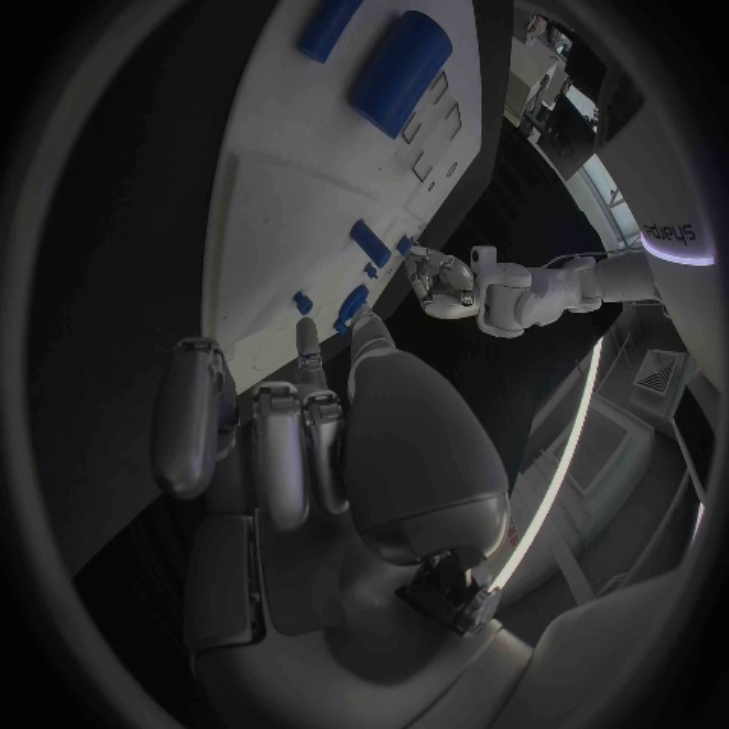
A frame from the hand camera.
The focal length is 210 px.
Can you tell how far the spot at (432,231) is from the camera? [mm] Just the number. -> 432
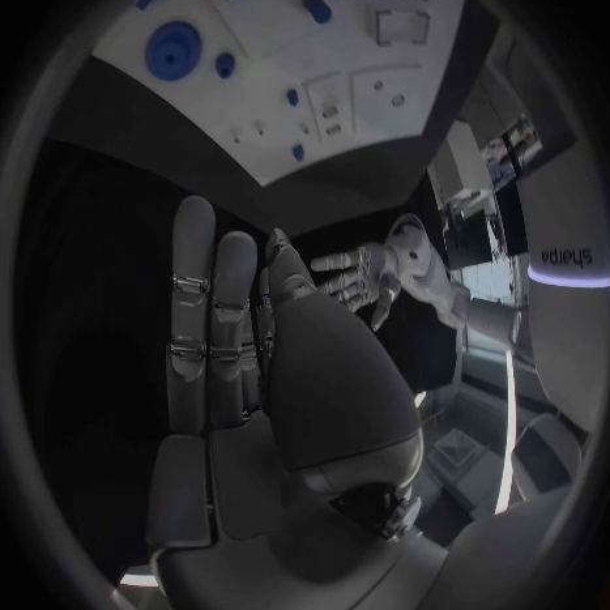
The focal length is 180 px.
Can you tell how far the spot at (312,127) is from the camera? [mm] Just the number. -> 248
